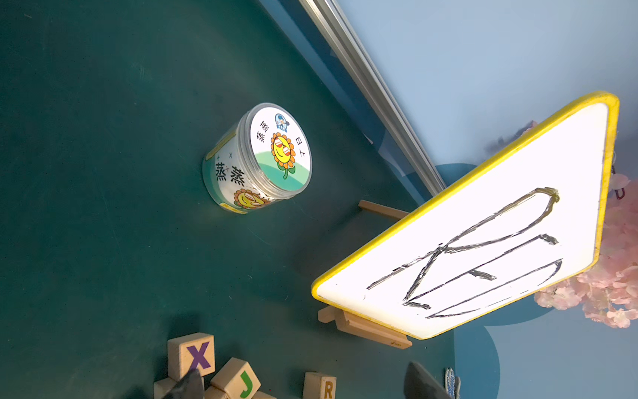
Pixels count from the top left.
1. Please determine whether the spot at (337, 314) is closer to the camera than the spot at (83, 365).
No
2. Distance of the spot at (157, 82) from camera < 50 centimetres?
Yes
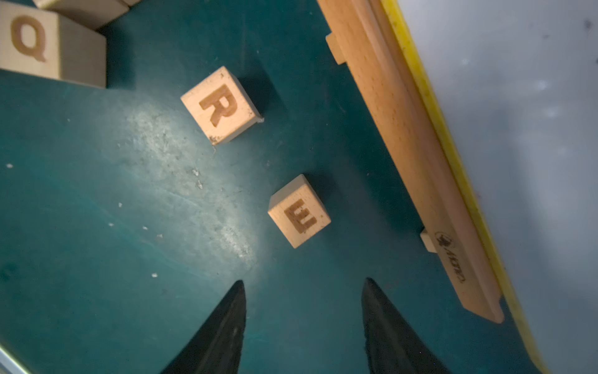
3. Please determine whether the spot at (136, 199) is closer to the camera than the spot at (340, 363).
Yes
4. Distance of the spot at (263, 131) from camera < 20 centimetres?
Yes
